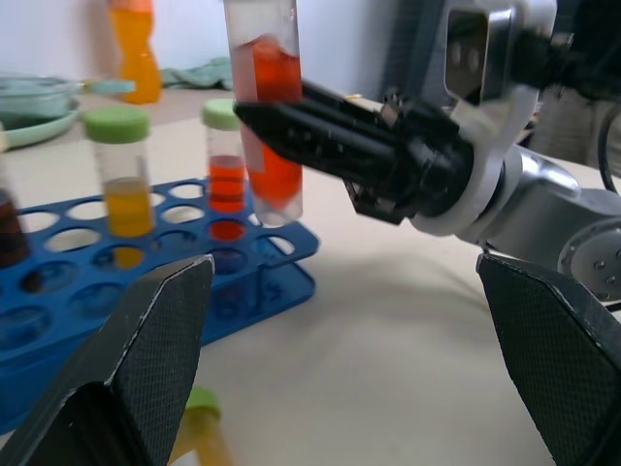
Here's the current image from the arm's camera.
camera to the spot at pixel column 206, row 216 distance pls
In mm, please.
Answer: 271
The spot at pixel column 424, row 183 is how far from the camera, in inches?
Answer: 6.8
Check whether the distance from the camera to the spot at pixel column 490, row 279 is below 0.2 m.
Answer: yes
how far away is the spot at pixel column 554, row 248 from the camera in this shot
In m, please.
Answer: 0.209
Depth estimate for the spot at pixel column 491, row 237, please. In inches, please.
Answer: 8.4
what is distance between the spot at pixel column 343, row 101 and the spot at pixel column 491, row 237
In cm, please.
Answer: 11.1
